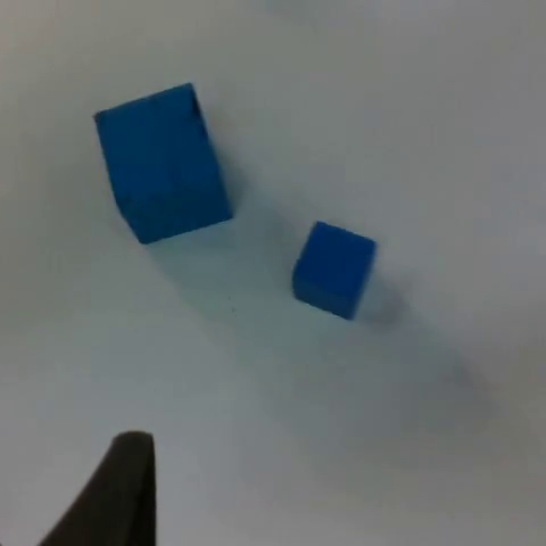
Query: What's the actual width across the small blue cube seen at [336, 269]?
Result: 3.2 cm
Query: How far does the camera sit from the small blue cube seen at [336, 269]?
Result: 30.5 cm
